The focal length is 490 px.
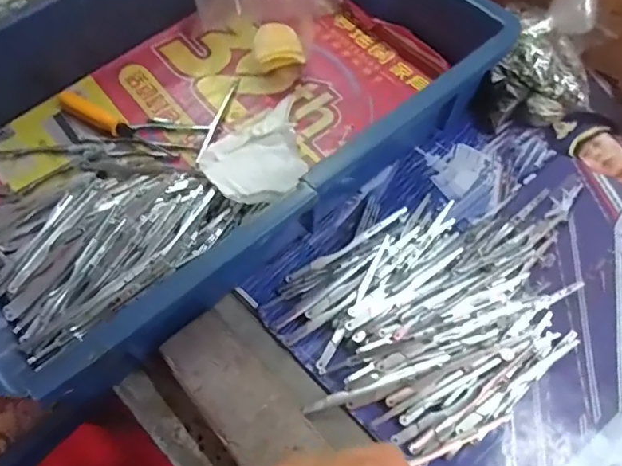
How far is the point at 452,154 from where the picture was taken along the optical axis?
0.42 metres

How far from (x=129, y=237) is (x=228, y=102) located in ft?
0.55

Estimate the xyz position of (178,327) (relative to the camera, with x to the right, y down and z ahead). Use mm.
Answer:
(-84, 61, 306)

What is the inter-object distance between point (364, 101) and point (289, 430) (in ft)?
0.94

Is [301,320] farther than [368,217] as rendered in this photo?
No

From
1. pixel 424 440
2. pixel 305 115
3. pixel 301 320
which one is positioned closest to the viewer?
pixel 424 440

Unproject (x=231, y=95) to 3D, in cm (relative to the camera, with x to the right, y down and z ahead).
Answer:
(-7.0, -12.1, 44.5)

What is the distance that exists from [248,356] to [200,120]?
0.23m

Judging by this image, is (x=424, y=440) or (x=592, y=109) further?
(x=592, y=109)

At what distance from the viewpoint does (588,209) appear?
0.39 metres

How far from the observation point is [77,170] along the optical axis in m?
0.41

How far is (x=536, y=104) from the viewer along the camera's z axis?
41.3cm

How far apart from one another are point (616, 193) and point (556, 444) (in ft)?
0.69

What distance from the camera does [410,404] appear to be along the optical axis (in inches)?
11.99

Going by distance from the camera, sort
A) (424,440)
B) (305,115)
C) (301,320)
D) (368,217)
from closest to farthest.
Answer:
(424,440)
(301,320)
(368,217)
(305,115)

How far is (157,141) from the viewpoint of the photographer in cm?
42.0

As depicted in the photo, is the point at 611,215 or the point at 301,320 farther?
the point at 611,215

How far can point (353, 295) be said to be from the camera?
34.0 centimetres

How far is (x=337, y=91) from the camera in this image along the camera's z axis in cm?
44.9

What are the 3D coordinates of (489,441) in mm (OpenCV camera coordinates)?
(113, 133, 302)

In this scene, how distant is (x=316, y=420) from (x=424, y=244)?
0.14m

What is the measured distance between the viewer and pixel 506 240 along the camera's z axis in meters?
0.36

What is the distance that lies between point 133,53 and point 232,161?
179mm
